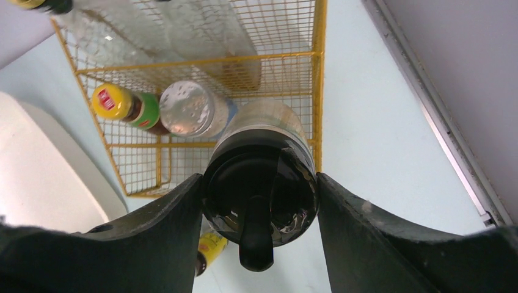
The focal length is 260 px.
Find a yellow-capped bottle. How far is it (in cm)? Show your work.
Position in the image: (119, 104)
Opposite edges: (128, 123), (138, 92)
Size in pixels = sqrt((138 - 128)^2 + (123 - 92)^2) = 33 px
Physical size: about 3.2 cm
Distance from the camera = focal length * physical size / size in pixels = 260 * 3.2 / 33 = 25.2 cm
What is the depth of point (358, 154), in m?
0.418
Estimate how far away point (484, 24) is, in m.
0.289
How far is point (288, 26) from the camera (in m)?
0.419
